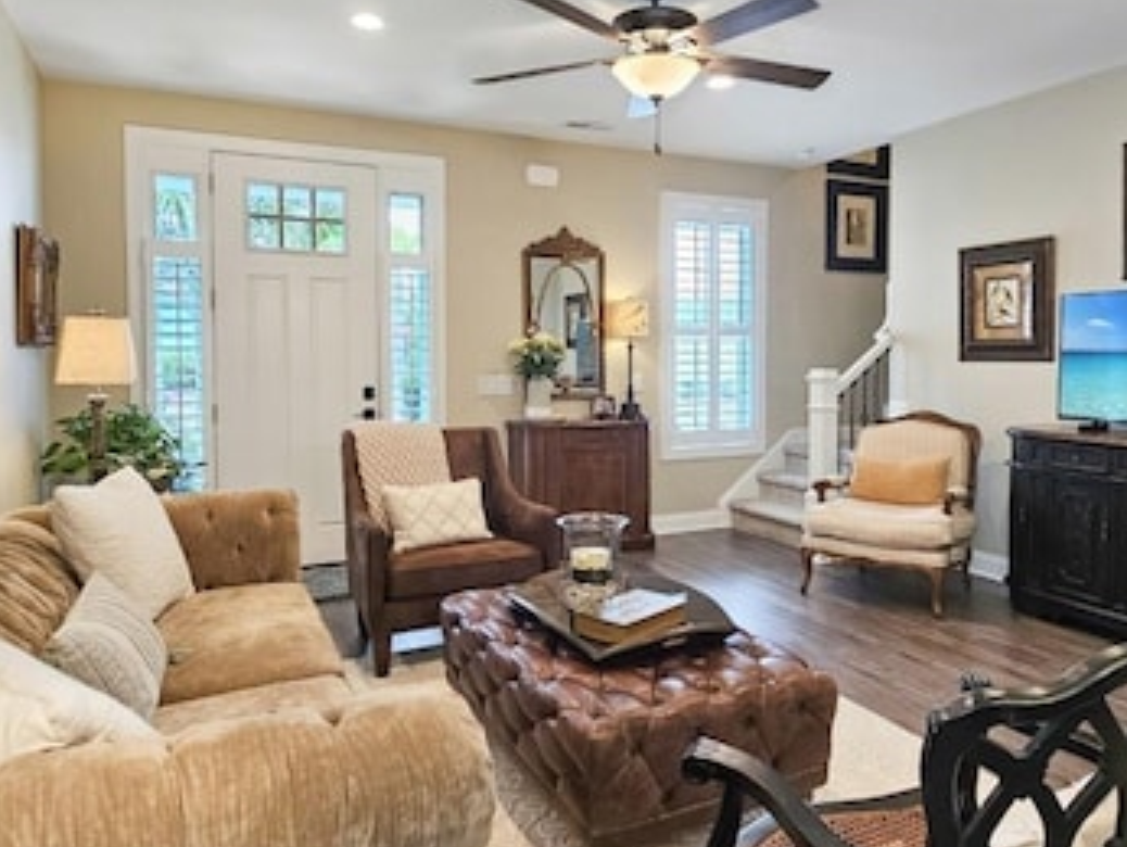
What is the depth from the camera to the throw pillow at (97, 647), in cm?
190.0
